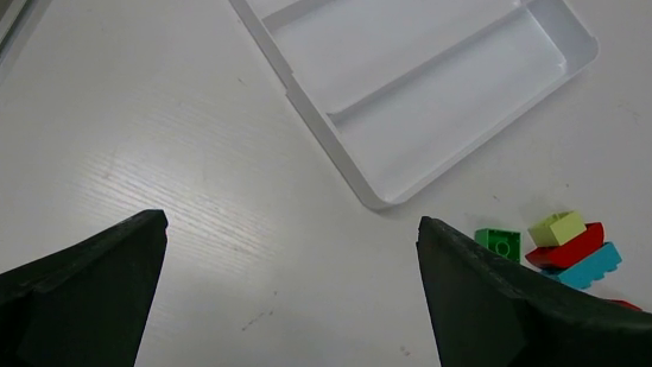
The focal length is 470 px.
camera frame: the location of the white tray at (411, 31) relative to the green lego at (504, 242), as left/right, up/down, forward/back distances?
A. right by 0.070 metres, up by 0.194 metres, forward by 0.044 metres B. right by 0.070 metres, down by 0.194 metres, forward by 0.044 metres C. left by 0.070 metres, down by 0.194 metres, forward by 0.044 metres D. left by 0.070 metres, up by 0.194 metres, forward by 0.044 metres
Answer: D.
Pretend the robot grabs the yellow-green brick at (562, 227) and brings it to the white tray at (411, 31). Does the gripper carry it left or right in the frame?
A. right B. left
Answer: B.
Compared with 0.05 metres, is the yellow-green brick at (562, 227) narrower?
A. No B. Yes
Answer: B.
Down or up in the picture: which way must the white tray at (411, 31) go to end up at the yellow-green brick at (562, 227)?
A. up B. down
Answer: B.
